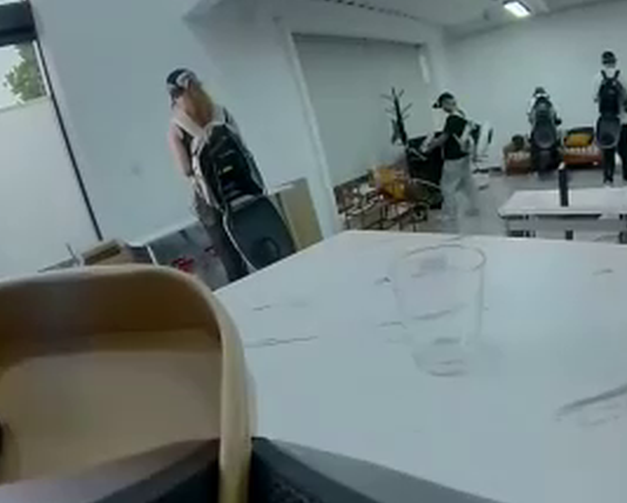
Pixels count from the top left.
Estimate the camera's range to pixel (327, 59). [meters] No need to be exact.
4.1

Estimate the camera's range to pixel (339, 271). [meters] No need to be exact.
0.6

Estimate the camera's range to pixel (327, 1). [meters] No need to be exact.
3.9

